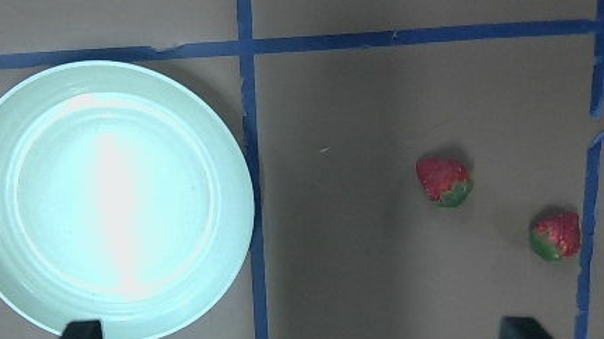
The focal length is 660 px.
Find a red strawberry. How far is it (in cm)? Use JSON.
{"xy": [444, 178], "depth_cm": 43.7}
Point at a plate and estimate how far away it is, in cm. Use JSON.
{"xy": [105, 194], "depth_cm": 45.7}
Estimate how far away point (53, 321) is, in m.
0.464
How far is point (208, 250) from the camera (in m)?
0.462
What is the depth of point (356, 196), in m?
0.466
